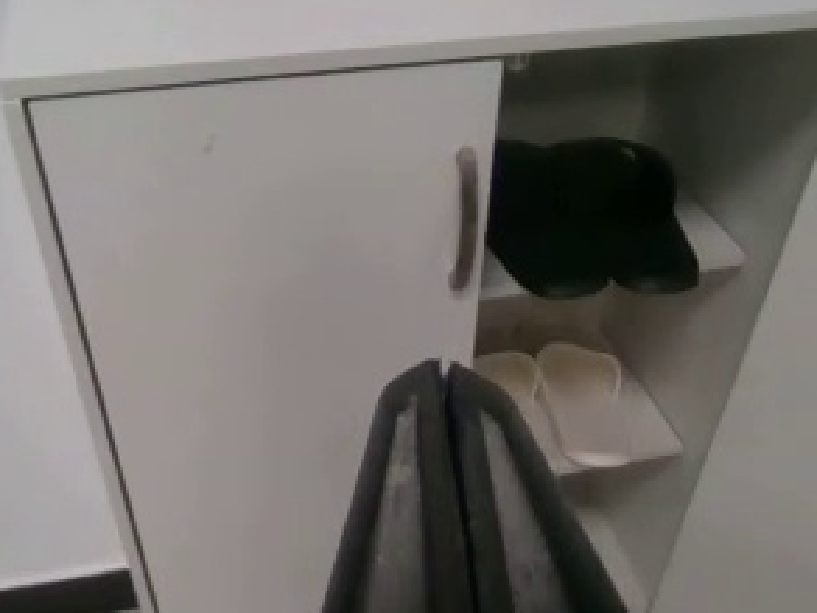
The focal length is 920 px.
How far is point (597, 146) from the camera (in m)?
0.843
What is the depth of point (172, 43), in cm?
49.3
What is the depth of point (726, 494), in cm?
86.9
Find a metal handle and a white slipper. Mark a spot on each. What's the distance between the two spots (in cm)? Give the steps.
Metal handle: at (468, 155), depth ≈ 56.0 cm
White slipper: at (580, 370), depth ≈ 98.5 cm
Difference in the image plane ≈ 19.5 cm
Depth difference = 98.5 - 56.0 = 42.5 cm
Straight-line distance = √(difference in the image plane² + depth difference²) = √(19.5² + 42.5²) = 46.8 cm
